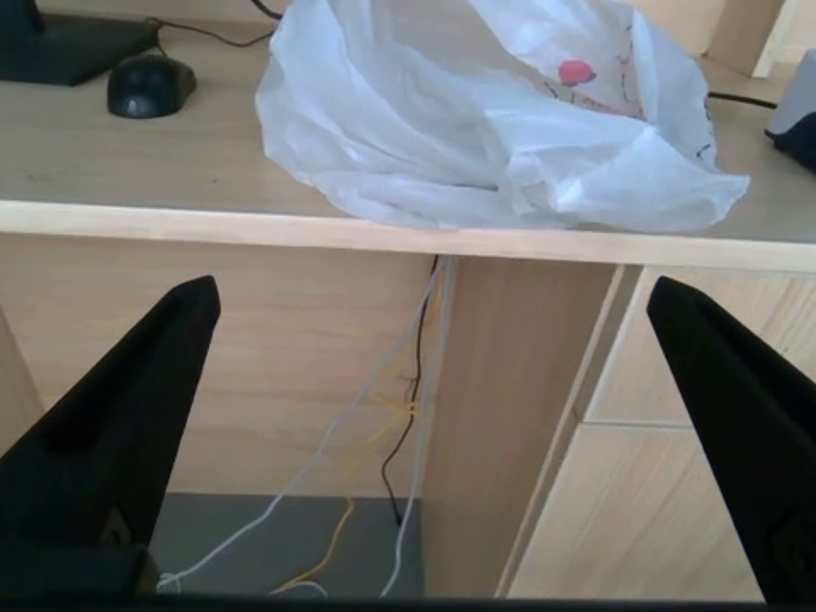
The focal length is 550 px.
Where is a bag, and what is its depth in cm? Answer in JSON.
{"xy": [483, 111], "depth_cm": 20.9}
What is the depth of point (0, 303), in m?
0.888
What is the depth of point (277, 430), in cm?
106.7
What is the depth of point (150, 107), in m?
0.392
